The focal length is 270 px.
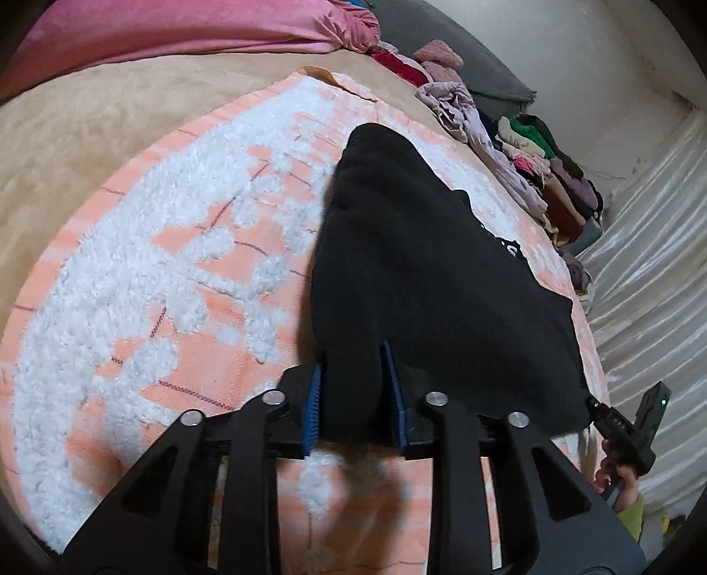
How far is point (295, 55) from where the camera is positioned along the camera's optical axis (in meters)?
0.449

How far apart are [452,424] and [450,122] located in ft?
3.043

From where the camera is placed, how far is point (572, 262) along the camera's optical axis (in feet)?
4.425

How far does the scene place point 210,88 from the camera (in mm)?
193

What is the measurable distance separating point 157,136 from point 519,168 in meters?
1.838

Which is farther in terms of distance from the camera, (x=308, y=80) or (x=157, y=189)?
(x=308, y=80)

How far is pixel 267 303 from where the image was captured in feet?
0.394

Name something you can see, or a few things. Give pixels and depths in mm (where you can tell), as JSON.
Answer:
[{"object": "black garment", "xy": [420, 265], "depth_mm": 153}, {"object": "pale curtain", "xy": [653, 265]}, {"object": "pink duvet", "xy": [176, 31]}]

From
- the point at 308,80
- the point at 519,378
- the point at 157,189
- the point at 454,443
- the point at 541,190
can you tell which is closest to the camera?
the point at 454,443

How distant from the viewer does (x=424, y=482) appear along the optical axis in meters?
0.111

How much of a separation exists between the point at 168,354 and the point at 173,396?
0.053 feet

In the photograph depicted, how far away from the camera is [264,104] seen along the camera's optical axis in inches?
8.55

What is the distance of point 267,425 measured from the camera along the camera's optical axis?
6.5 cm

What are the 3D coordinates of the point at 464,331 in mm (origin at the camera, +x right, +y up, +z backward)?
(65, -29, -149)

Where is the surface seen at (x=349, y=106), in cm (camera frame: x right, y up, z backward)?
(-0.6, 25.7, -34.1)

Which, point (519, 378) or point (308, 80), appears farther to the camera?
point (308, 80)

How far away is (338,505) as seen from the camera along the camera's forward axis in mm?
87

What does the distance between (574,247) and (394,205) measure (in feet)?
7.141
